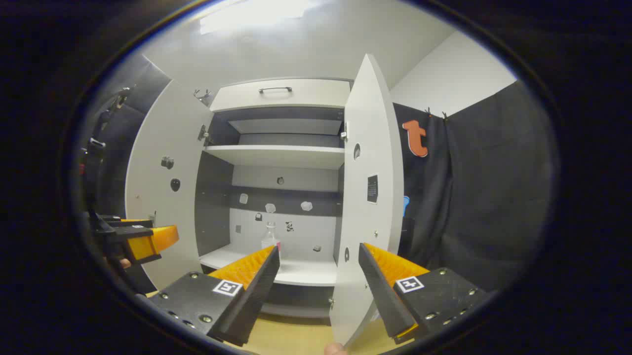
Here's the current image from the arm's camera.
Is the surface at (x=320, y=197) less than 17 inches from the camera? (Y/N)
N
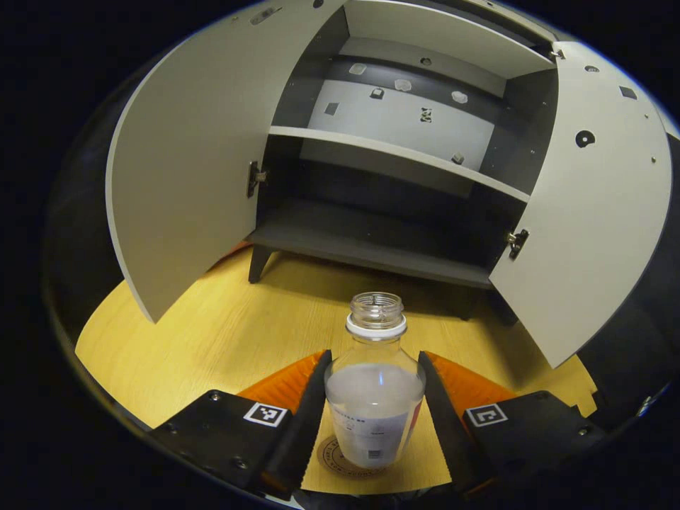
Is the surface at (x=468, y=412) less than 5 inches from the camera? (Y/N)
Y
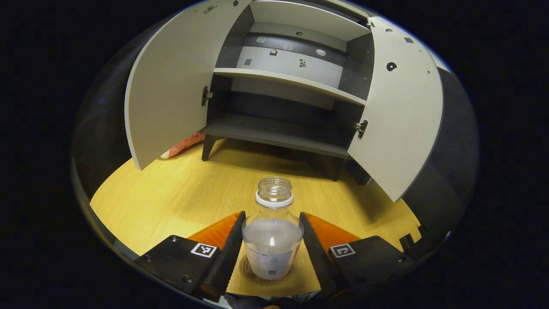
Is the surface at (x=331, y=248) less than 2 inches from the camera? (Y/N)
N
